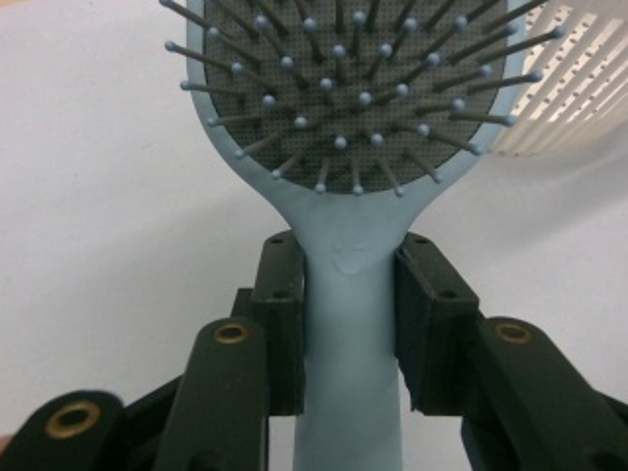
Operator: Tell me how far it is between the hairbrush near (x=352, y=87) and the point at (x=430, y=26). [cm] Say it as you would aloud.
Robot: two centimetres
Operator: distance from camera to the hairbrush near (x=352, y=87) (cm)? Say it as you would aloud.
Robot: eight centimetres
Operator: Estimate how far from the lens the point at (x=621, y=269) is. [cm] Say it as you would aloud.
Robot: twenty centimetres
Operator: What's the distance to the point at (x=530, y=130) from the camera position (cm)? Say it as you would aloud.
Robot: nineteen centimetres
